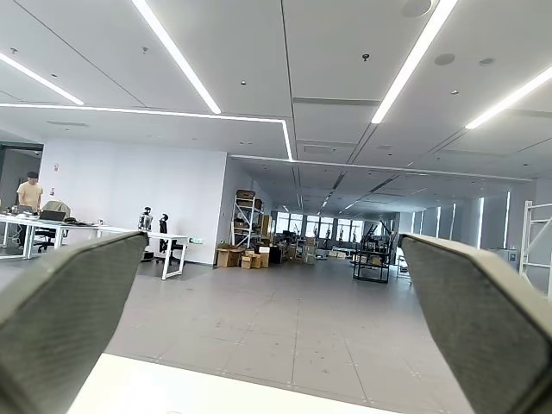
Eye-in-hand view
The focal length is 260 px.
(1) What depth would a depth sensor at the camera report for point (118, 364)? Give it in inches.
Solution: 19 inches
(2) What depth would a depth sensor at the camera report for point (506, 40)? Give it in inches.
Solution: 68 inches
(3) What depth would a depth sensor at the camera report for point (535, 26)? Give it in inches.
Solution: 62 inches
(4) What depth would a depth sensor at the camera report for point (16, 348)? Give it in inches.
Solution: 2 inches
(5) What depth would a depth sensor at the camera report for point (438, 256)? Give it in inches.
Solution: 3 inches
